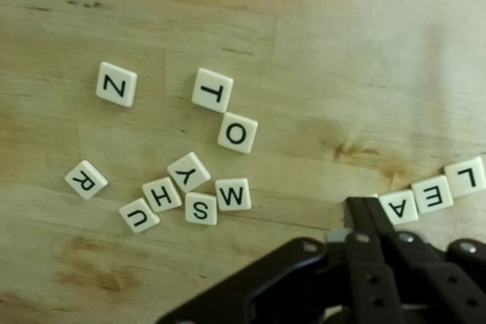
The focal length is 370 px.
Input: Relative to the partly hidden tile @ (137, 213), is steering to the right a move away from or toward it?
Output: away from
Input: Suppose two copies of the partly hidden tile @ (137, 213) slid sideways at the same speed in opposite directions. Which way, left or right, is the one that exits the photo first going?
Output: left
